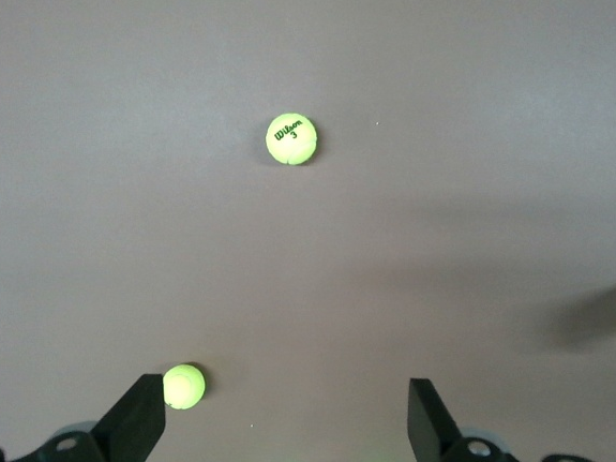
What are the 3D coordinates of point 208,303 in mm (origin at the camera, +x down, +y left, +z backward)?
(115, 157, -655)

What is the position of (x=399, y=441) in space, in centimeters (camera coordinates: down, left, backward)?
(35.2, -15.3, -68.0)

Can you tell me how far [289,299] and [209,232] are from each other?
16.1cm

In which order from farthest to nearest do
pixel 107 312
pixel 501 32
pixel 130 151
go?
1. pixel 107 312
2. pixel 130 151
3. pixel 501 32

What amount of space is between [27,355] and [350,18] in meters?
0.734

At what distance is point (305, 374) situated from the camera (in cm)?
66.7

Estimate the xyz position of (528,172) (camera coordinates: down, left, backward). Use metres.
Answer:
(-0.085, -0.319, -0.595)

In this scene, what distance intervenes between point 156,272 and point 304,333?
0.825 ft

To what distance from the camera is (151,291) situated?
0.656 meters

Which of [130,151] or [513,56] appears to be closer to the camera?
[513,56]

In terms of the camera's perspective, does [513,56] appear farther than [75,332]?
No

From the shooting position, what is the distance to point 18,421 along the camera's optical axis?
0.710 m

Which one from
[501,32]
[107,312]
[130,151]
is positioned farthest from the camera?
[107,312]

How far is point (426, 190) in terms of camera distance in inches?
23.91

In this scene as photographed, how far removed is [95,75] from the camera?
0.603 m

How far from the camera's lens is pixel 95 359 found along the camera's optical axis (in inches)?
26.84

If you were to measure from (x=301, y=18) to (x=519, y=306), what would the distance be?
52.9 cm

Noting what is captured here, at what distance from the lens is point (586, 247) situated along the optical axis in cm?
61.0

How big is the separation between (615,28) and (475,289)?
0.400 meters

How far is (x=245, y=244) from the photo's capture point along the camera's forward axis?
2.084 ft

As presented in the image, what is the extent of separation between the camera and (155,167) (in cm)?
62.2

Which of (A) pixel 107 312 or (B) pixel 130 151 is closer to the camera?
(B) pixel 130 151

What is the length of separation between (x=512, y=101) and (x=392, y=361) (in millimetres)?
426
